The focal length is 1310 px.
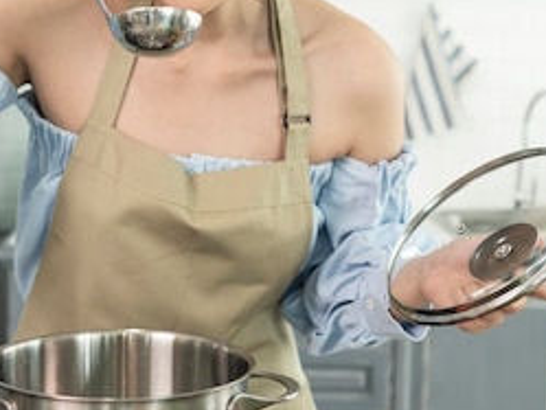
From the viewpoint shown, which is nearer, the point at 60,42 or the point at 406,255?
the point at 406,255

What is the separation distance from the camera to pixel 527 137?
4.36 m

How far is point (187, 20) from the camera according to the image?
173 centimetres

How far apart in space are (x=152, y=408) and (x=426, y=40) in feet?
10.3

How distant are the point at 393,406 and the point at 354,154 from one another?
1804mm

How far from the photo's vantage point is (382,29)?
4267mm

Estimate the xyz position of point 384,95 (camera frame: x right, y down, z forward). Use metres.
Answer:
(0.17, -0.17, 2.00)

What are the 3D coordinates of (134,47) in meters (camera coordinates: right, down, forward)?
(-0.19, -0.22, 1.78)

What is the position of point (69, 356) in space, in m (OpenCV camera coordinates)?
(-0.23, 0.17, 1.50)

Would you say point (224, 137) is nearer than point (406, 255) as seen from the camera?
No

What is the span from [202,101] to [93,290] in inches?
12.6

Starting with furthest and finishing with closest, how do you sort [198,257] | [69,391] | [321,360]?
[321,360] → [198,257] → [69,391]

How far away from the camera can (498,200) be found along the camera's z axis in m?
1.61

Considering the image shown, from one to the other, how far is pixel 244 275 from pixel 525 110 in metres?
2.60

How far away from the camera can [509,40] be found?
430cm

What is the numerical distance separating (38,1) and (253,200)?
427 mm

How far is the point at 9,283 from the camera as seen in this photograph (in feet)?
12.0

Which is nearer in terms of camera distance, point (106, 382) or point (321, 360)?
point (106, 382)

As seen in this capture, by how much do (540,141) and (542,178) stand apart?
2958mm

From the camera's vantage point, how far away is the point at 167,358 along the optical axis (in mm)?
1524

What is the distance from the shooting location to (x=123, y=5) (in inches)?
75.7

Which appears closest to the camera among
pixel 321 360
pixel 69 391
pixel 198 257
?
pixel 69 391

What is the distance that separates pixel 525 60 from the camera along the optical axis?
14.1 ft
